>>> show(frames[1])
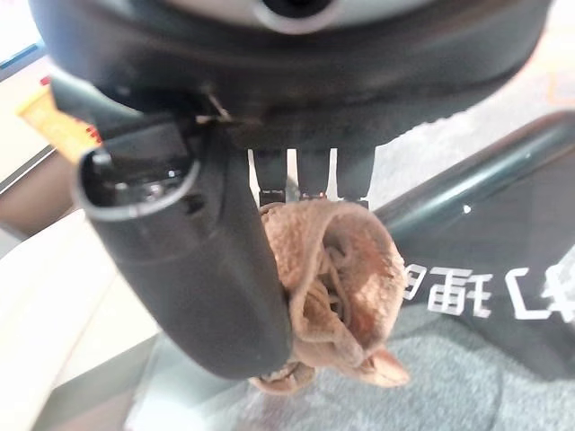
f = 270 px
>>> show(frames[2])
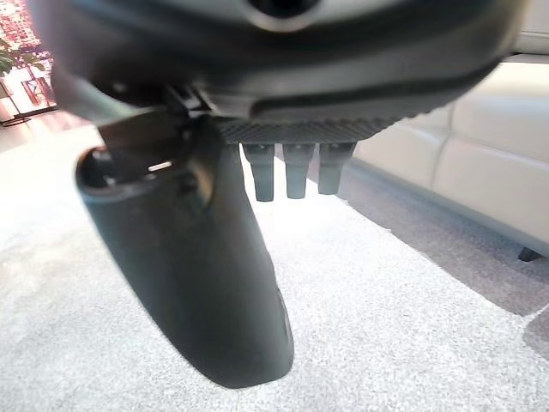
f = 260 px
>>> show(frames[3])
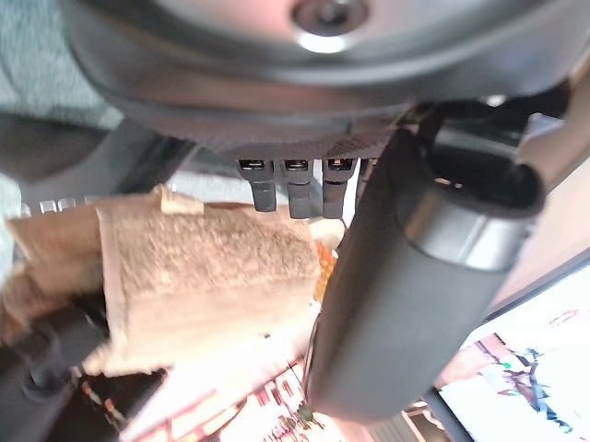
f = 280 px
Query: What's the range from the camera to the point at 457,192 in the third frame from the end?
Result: 19.0 cm
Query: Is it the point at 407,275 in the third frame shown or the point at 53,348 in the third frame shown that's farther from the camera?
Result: the point at 53,348 in the third frame shown
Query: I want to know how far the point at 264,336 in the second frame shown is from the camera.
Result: 7.9 cm
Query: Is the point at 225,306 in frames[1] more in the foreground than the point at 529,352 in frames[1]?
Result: yep
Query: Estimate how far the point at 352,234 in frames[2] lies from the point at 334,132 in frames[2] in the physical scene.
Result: 65.1 cm
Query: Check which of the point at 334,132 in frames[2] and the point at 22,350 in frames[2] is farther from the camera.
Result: the point at 22,350 in frames[2]
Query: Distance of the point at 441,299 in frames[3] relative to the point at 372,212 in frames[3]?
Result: 2.4 cm
